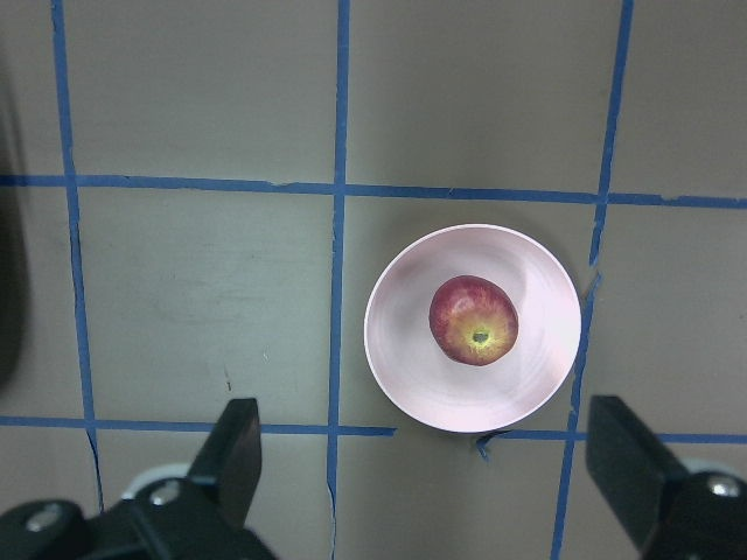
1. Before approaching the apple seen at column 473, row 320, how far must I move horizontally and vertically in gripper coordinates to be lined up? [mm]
right by 54; down by 52
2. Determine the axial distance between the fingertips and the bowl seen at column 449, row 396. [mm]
340
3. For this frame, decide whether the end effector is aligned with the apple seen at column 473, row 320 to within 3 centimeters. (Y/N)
N
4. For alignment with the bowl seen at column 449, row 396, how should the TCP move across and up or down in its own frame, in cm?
right by 4.5; down by 14.6
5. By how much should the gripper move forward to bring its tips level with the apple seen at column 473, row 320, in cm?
27.4
